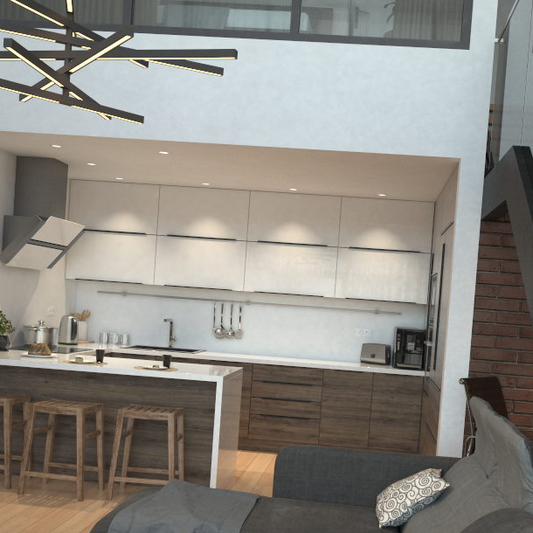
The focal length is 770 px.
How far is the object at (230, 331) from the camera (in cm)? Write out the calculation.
Edge pixels: (222, 302), (222, 338)
Physical size ~ 35.4 cm
Apparent size = 338 - 302 = 36 px
Depth = focal length * physical size / apparent size = 770 * 35.4 / 36 = 757.2 cm
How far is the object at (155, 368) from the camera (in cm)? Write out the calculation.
Edge pixels: (134, 367), (177, 369)
Physical size ~ 29.9 cm
Apparent size = sqrt((177 - 134)**2 + (369 - 367)**2) = 43 px
Depth = focal length * physical size / apparent size = 770 * 29.9 / 43 = 535.4 cm
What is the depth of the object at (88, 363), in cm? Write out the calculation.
Edge pixels: (63, 362), (107, 364)
Physical size ~ 31.2 cm
Apparent size = sqrt((107 - 63)**2 + (364 - 362)**2) = 44 px
Depth = focal length * physical size / apparent size = 770 * 31.2 / 44 = 546.0 cm
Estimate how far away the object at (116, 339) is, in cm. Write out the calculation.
Edge pixels: (99, 339), (129, 340)
Physical size ~ 29.5 cm
Apparent size = sqrt((129 - 99)**2 + (340 - 339)**2) = 30 px
Depth = focal length * physical size / apparent size = 770 * 29.5 / 30 = 757.2 cm
